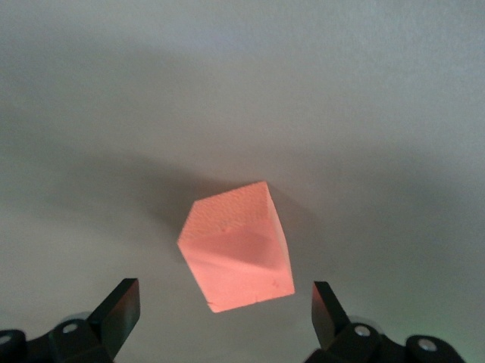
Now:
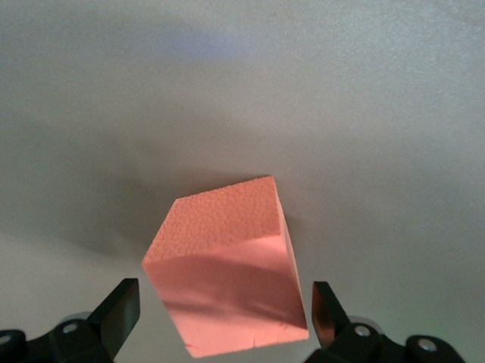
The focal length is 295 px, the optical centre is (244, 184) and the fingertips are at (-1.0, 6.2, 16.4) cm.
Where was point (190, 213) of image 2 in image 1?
[206, 210]
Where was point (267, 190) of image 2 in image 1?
[261, 191]
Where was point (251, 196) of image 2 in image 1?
[249, 196]
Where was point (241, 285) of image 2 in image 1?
[245, 255]
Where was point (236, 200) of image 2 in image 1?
[239, 199]
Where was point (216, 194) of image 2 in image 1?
[224, 196]
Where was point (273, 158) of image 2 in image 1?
[265, 168]
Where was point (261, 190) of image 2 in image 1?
[257, 191]
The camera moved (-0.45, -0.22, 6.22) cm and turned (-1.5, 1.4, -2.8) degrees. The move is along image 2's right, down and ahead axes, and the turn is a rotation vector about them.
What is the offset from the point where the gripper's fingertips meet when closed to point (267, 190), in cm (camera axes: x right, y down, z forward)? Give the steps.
In image 1: (261, 191)
Lens distortion: small, but the shift is too small to rely on once the turn is undone
Depth by eye ≈ 14.6 cm
Right of the camera = (x - centre x) × depth / focal length = (267 - 244) × 14.6 / 295 = 1.1 cm
Down from the camera = (y - centre y) × depth / focal length = (190 - 184) × 14.6 / 295 = 0.3 cm
Offset = (right, down, depth) - fingertips = (1.1, 0.3, 14.6) - (-1.0, 6.2, 16.4) = (2.1, -5.9, -1.8) cm
Between the fingers? no
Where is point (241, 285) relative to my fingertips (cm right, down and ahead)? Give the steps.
In image 1: (245, 255)
Lens distortion: small
Corrected for the turn = (245, 255) rotated by (1.5, -1.4, 2.8) degrees = (235, 247)
Shift in y = 247 - 285 = -38 px
Pixels from centre = 247 - 184 = 63 px
Depth = (focal length × move down - pixels from centre × move ahead) / shift = (295 × (-0.22) - 63 × 6.22) / (-38) = (-64.9 - 391.86) / (-38) = -456.76 / (-38) = 12.0 cm
Right of the camera = (x - centre x) × depth / focal length = (241 - 244) × 12.0 / 295 = -0.1 cm
Down from the camera = (y - centre y) × depth / focal length = (285 - 184) × 12.0 / 295 = 4.1 cm
Offset = (right, down, depth) - fingertips = (-0.1, 4.1, 12.0) - (-1.0, 6.2, 16.4) = (0.9, -2.1, -4.4) cm
Between the fingers? no
